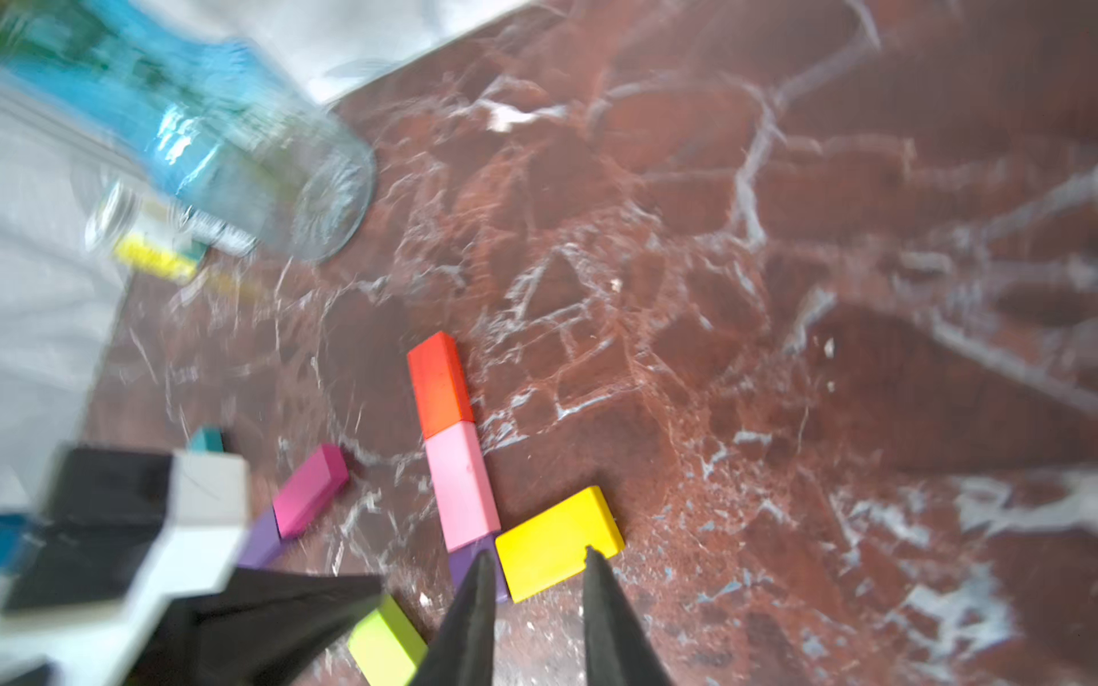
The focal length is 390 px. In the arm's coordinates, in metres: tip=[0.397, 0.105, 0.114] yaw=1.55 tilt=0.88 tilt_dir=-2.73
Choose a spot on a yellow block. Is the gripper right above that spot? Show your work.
Yellow block: at (543, 549)
Where the gripper would land: (640, 523)
Gap right in the picture ≈ -0.046 m
Gap up in the picture ≈ -0.012 m
Picture right, in the arm's axes = (cos(yaw), sin(yaw)) = (cos(1.55), sin(1.55)) = (0.021, 1.000)
Picture up, in the arm's axes = (-sin(yaw), cos(yaw)) = (-1.000, 0.021)
Move = gap right · picture right + gap up · picture up = -0.046 · (0.021, 1.000) + (-0.012) · (-1.000, 0.021) = (0.011, -0.046) m
Target = tip + move = (0.397, 0.105) + (0.011, -0.046) = (0.408, 0.059) m
Distance to move = √(0.011² + (-0.046)²) = 0.047 m
Lined up (within 0.02 m)? 0.047 ≥ 0.02, so no
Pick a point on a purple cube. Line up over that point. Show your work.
Purple cube: at (265, 546)
Where the gripper would land: (640, 523)
Gap right in the picture ≈ -0.271 m
Gap up in the picture ≈ -0.027 m
Picture right, in the arm's axes = (cos(yaw), sin(yaw)) = (cos(1.55), sin(1.55)) = (0.021, 1.000)
Picture up, in the arm's axes = (-sin(yaw), cos(yaw)) = (-1.000, 0.021)
Move = gap right · picture right + gap up · picture up = -0.271 · (0.021, 1.000) + (-0.027) · (-1.000, 0.021) = (0.021, -0.272) m
Target = tip + move = (0.397, 0.105) + (0.021, -0.272) = (0.418, -0.167) m
Distance to move = √(0.021² + (-0.272)²) = 0.273 m
Lined up to begin with (within 0.02 m)? 0.273 ≥ 0.02, so no
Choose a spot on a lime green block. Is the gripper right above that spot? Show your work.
Lime green block: at (386, 646)
Where the gripper would land: (640, 523)
Gap right in the picture ≈ -0.142 m
Gap up in the picture ≈ -0.065 m
Picture right, in the arm's axes = (cos(yaw), sin(yaw)) = (cos(1.55), sin(1.55)) = (0.021, 1.000)
Picture up, in the arm's axes = (-sin(yaw), cos(yaw)) = (-1.000, 0.021)
Move = gap right · picture right + gap up · picture up = -0.142 · (0.021, 1.000) + (-0.065) · (-1.000, 0.021) = (0.062, -0.143) m
Target = tip + move = (0.397, 0.105) + (0.062, -0.143) = (0.459, -0.038) m
Distance to move = √(0.062² + (-0.143)²) = 0.156 m
Lined up (within 0.02 m)? 0.156 ≥ 0.02, so no
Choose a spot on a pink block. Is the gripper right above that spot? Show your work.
Pink block: at (459, 475)
Where the gripper would land: (640, 523)
Gap right in the picture ≈ -0.097 m
Gap up in the picture ≈ 0.021 m
Picture right, in the arm's axes = (cos(yaw), sin(yaw)) = (cos(1.55), sin(1.55)) = (0.021, 1.000)
Picture up, in the arm's axes = (-sin(yaw), cos(yaw)) = (-1.000, 0.021)
Move = gap right · picture right + gap up · picture up = -0.097 · (0.021, 1.000) + 0.021 · (-1.000, 0.021) = (-0.023, -0.097) m
Target = tip + move = (0.397, 0.105) + (-0.023, -0.097) = (0.374, 0.008) m
Distance to move = √((-0.023)² + (-0.097)²) = 0.100 m
Lined up (within 0.02 m)? 0.100 ≥ 0.02, so no
